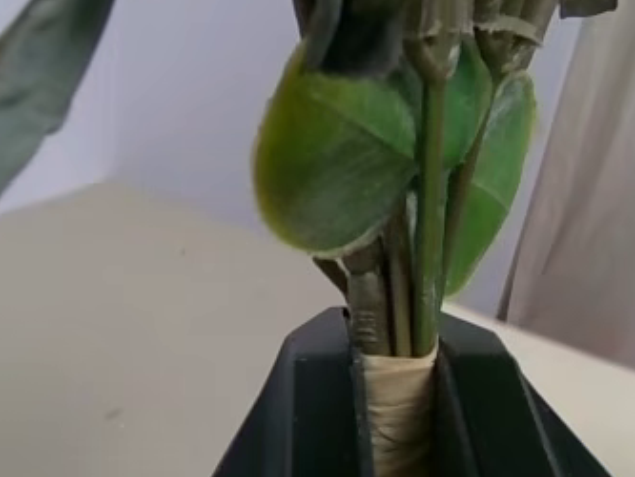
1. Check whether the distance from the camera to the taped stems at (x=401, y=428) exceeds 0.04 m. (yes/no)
Yes
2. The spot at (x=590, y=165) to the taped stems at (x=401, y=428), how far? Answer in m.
My estimate is 1.088 m.
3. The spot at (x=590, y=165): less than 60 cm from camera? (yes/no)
No
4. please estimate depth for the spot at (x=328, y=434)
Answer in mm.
Estimated at 68 mm.
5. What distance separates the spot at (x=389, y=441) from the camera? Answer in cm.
That's 8.1 cm.
